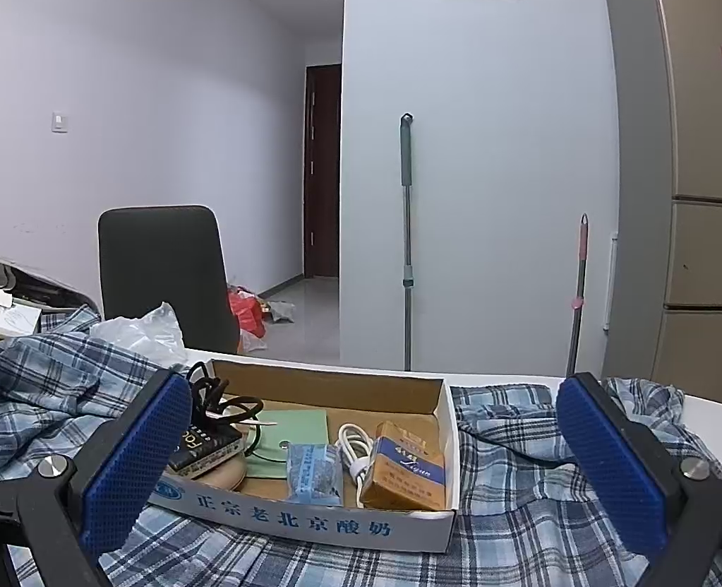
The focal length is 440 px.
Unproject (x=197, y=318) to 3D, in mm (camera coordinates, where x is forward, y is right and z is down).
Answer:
(1158, -456, 76)

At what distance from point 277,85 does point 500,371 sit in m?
3.107

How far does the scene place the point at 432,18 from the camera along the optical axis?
4.027ft

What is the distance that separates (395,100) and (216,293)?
83.7cm

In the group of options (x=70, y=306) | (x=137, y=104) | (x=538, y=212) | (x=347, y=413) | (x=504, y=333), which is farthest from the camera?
(x=137, y=104)

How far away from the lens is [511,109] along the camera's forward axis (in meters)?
1.235

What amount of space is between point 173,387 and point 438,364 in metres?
1.435

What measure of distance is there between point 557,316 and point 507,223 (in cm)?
35.4

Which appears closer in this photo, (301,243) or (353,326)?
(353,326)

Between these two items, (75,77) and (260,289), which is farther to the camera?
(260,289)

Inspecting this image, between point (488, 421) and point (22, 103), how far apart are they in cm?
191.6

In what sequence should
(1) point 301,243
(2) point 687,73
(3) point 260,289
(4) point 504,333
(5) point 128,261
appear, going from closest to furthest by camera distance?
(2) point 687,73, (5) point 128,261, (4) point 504,333, (3) point 260,289, (1) point 301,243

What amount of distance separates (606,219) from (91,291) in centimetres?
218.1

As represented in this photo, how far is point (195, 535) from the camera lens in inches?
9.36

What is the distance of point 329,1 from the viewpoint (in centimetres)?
288.2

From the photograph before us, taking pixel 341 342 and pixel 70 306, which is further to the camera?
pixel 341 342

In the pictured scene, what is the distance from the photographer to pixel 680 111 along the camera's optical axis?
0.695 metres

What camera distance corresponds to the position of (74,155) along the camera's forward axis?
1576 mm

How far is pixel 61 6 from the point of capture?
124.4cm

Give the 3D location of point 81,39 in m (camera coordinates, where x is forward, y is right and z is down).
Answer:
(1.424, -1.304, -1.118)

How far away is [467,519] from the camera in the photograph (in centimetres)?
26.4

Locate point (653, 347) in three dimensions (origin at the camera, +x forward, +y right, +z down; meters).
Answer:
(0.875, 0.706, 0.151)

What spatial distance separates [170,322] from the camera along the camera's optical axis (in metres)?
0.547
